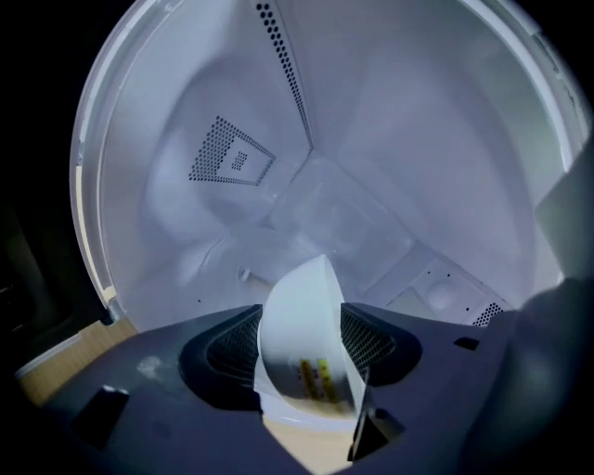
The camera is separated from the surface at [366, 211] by 25.0 centimeters.
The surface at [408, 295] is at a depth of 20.3 centimeters.
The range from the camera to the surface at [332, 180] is 24.6 centimeters.
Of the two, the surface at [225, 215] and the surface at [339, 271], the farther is the surface at [339, 271].
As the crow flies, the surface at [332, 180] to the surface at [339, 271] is 18.9 centimeters.
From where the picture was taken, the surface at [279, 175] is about 22.4 centimeters away.
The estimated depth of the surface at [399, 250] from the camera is 25.4 centimeters.
